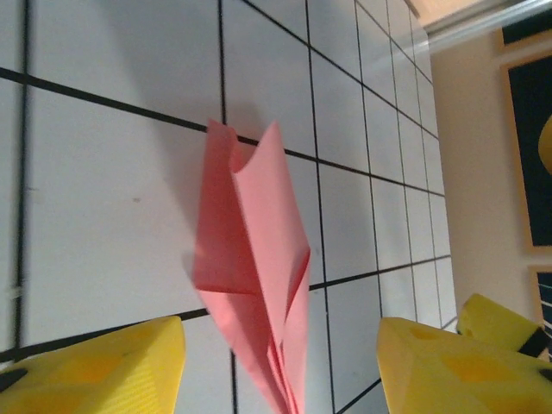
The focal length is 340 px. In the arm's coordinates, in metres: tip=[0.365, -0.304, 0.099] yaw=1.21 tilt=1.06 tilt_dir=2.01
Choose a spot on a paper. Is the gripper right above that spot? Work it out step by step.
Paper: at (250, 276)
Going straight down, the gripper lands at: (124, 315)
Gap right in the picture ≈ 0.078 m
Gap up in the picture ≈ 0.018 m
Picture right, in the arm's axes = (cos(yaw), sin(yaw)) = (cos(1.21), sin(1.21)) = (0.353, 0.936)
Picture up, in the arm's axes = (-sin(yaw), cos(yaw)) = (-0.936, 0.353)
Move = gap right × picture right + gap up × picture up = 0.078 × (0.353, 0.936) + 0.018 × (-0.936, 0.353) = (0.011, 0.079) m
Goal = tip + move = (0.365, -0.304) + (0.011, 0.079) = (0.376, -0.225) m
Distance to move = √(0.011² + 0.079²) = 0.080 m
Lined up (within 0.02 m)? 0.080 ≥ 0.02, so no
